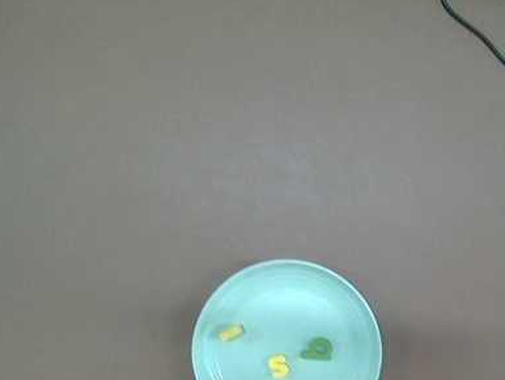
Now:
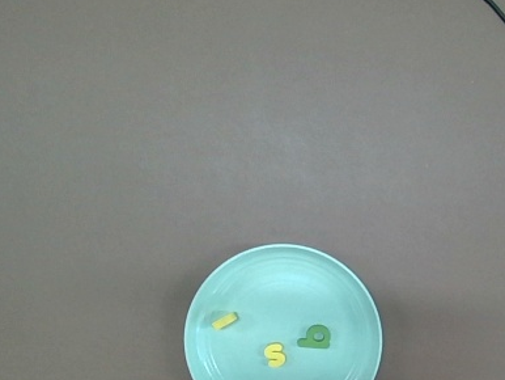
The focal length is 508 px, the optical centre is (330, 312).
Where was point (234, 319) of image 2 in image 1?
[240, 331]
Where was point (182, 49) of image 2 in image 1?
[195, 77]
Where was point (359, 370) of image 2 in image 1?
out of view
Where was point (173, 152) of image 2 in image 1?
[184, 173]
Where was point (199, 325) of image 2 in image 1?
[206, 337]
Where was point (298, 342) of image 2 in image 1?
[301, 354]
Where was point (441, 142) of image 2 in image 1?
[437, 165]
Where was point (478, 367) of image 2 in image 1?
[474, 379]
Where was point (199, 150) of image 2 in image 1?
[209, 171]
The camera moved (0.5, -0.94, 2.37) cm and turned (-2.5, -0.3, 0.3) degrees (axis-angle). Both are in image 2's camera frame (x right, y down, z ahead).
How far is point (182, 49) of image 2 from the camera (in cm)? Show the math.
In image 1: (195, 77)
Lens distortion: small
Without the rotation = (195, 77) rotated by (2.5, 0.3, -0.3) degrees = (194, 51)
Parallax in x = 194 - 182 = 12 px
Pixels from centre = 194 - 330 = -136 px
Depth = (focal length * move right - pixels from centre * move ahead) / parallax = (508 * 0.5 - (-136) * 2.37) / 12 = (254 - (-322.32)) / 12 = 576.32 / 12 = 48.0 cm
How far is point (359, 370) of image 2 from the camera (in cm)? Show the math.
In image 1: out of view, so can't triangulate
Depth by eye ≈ 53.2 cm
